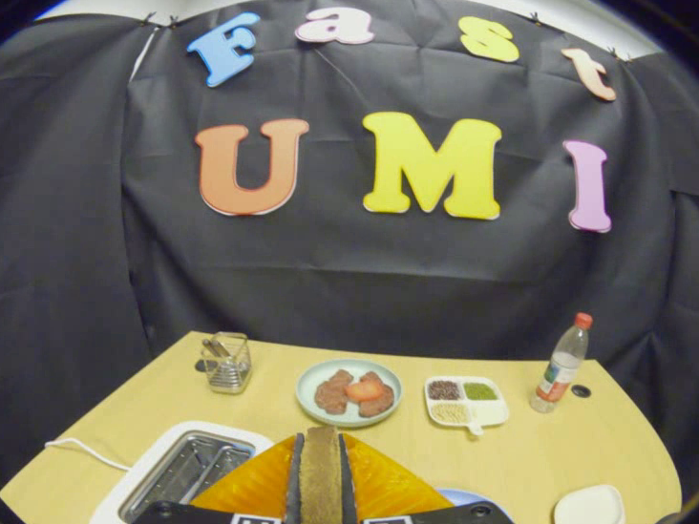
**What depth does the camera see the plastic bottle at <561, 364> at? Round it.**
Around 43cm.

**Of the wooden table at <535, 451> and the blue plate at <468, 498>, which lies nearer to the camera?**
The blue plate.

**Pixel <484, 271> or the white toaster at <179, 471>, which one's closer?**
The white toaster at <179, 471>.

